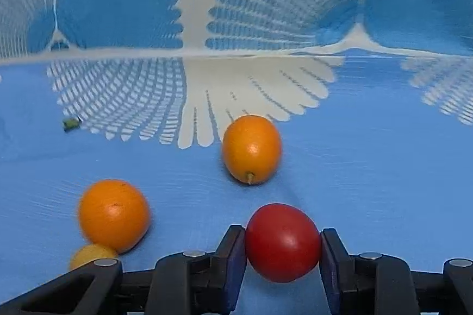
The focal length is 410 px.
Q1. For someone standing across from the camera and looking straight back at it, is the glossy orange citrus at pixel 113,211 to the right or left of the red tomato at pixel 282,240?
A1. right

Q2. Which way would a fan aimed from the glossy orange citrus at the red tomato at pixel 282,240 push the air, left or right as seen by the camera?
A2. right

